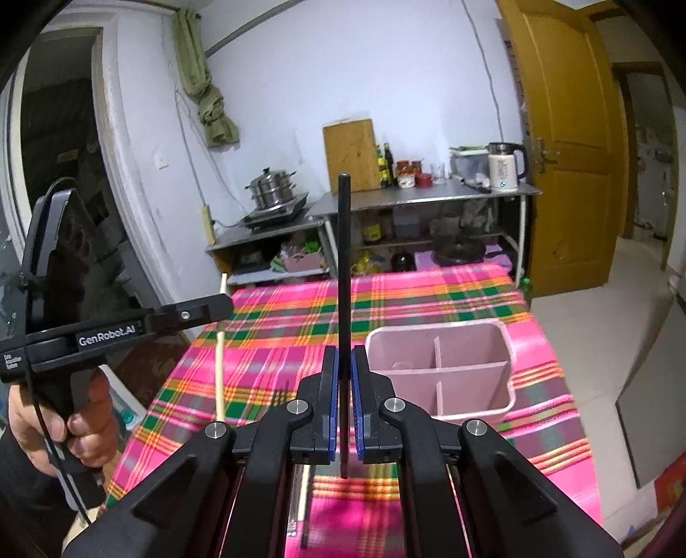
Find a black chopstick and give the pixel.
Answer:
(344, 258)

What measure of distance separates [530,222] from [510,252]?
220mm

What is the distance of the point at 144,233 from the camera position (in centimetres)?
105.1

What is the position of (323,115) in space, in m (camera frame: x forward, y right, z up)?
(1.380, -0.115, 1.067)

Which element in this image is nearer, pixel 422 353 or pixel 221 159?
pixel 422 353

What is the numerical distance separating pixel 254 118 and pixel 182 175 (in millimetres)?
622

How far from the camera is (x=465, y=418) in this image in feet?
0.661

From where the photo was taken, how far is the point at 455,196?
1.092 m

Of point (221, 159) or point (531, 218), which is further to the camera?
point (221, 159)

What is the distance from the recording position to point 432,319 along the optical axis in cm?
48.3

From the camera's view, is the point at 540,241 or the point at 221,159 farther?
the point at 221,159

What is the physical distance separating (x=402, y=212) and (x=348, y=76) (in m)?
0.935

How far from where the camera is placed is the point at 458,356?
0.919ft

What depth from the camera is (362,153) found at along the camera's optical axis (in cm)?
141.4

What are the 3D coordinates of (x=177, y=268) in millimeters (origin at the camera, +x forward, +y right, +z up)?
(1224, -885, 111)

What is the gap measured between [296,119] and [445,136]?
0.932 m

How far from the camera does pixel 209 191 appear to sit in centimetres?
141.8

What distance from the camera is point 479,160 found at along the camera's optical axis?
3.780 feet
